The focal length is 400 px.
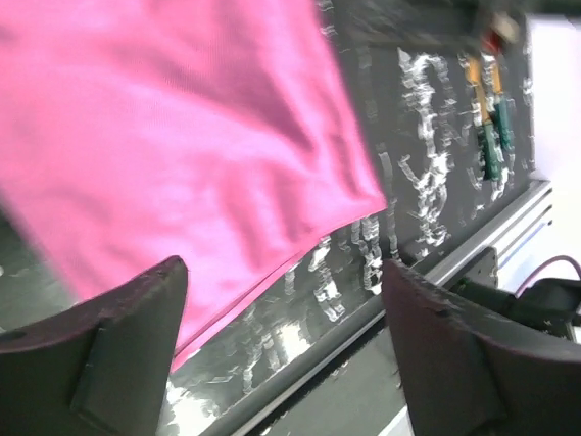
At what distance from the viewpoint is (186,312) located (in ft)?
0.920

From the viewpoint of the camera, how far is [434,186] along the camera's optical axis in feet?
1.482

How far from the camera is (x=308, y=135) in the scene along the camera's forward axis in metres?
0.320

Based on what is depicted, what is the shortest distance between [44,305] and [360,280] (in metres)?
0.271

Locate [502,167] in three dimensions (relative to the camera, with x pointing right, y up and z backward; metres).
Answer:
(0.292, 0.069, -0.542)

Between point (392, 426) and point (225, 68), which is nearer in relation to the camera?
point (225, 68)

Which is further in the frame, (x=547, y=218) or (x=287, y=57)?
(x=547, y=218)

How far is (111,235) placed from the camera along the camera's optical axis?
24.4 cm

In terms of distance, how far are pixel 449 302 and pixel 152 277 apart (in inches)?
3.24

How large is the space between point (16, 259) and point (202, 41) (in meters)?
0.171

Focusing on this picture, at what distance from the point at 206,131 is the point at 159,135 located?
3.3cm

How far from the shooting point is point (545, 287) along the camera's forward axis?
422 mm

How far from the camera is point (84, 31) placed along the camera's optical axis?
0.218 metres

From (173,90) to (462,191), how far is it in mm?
377

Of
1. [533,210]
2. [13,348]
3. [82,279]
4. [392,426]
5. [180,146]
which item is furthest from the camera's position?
[533,210]

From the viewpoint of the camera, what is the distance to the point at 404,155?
1.346ft

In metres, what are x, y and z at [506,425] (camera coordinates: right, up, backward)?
(0.037, -0.036, -0.068)

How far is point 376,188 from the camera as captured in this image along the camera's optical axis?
368 mm

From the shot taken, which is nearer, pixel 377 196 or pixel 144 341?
pixel 144 341

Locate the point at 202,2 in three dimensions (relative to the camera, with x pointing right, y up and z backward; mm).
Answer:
(-57, 139, -254)

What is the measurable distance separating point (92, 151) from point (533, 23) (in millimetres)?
606

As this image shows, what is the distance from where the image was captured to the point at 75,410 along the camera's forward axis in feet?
0.241

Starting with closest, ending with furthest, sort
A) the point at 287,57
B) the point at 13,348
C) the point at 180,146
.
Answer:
the point at 13,348 < the point at 180,146 < the point at 287,57
